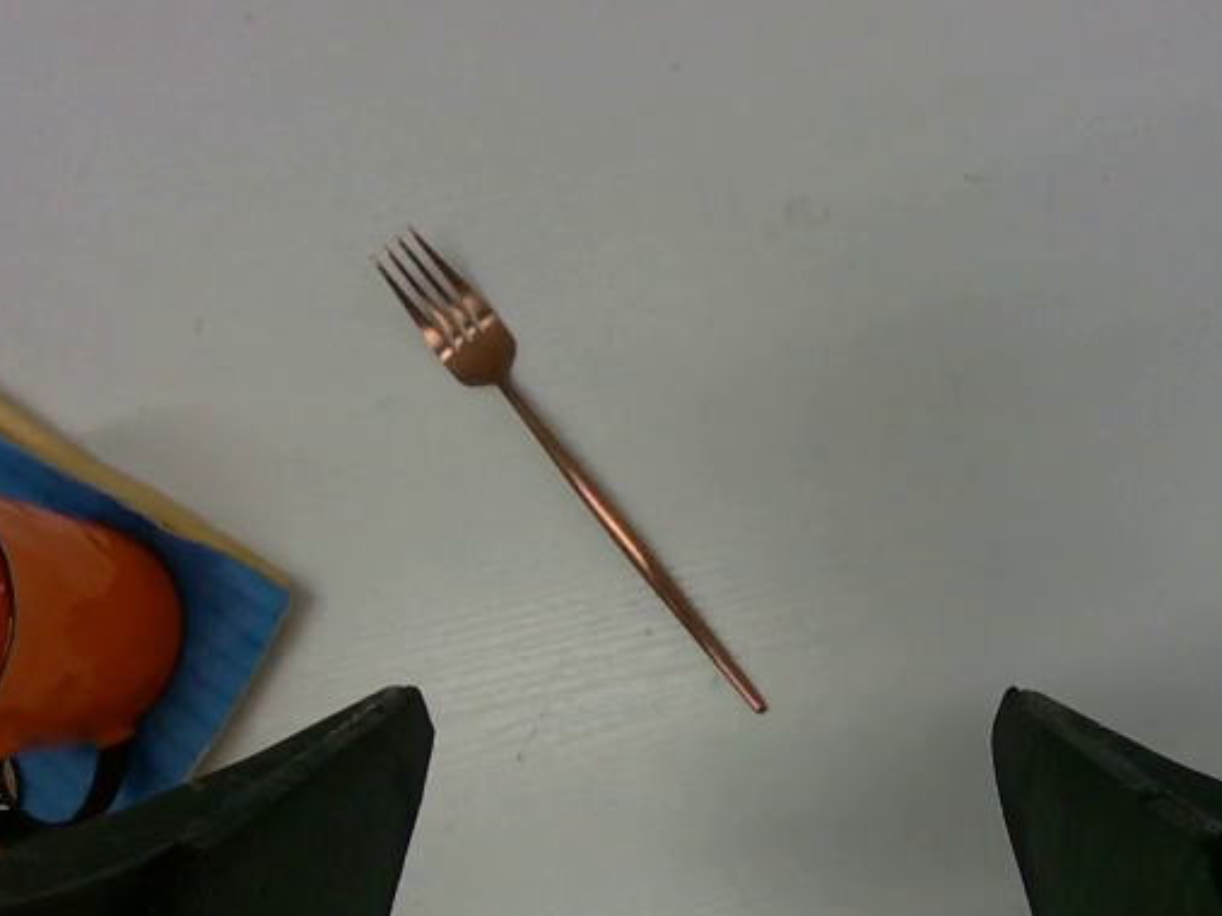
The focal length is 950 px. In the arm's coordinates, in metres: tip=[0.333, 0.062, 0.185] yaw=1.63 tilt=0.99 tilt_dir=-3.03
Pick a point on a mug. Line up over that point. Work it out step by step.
Mug: pixel (63, 615)
Where the gripper would land: (764, 704)
Gap right in the image ≈ -0.210 m
Gap up in the image ≈ 0.028 m
Image right, in the arm's axes = (cos(yaw), sin(yaw)) = (cos(1.63), sin(1.63)) = (-0.059, 0.998)
Image up, in the arm's axes = (-sin(yaw), cos(yaw)) = (-0.998, -0.059)
Move = gap right × image right + gap up × image up = -0.210 × (-0.059, 0.998) + 0.028 × (-0.998, -0.059) = (-0.016, -0.211) m
Target = tip + move = (0.333, 0.062) + (-0.016, -0.211) = (0.317, -0.149) m
Distance to move = √((-0.016)² + (-0.211)²) = 0.212 m
Lined up before moving (within 0.02 m)? 0.212 ≥ 0.02, so no
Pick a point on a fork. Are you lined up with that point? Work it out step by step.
Fork: pixel (459, 324)
Where the gripper would land: (764, 704)
Gap right in the image ≈ -0.111 m
Gap up in the image ≈ 0.141 m
Image right, in the arm's axes = (cos(yaw), sin(yaw)) = (cos(1.63), sin(1.63)) = (-0.059, 0.998)
Image up, in the arm's axes = (-sin(yaw), cos(yaw)) = (-0.998, -0.059)
Move = gap right × image right + gap up × image up = -0.111 × (-0.059, 0.998) + 0.141 × (-0.998, -0.059) = (-0.134, -0.119) m
Target = tip + move = (0.333, 0.062) + (-0.134, -0.119) = (0.199, -0.057) m
Distance to move = √((-0.134)² + (-0.119)²) = 0.179 m
Lined up (within 0.02 m)? 0.179 ≥ 0.02, so no
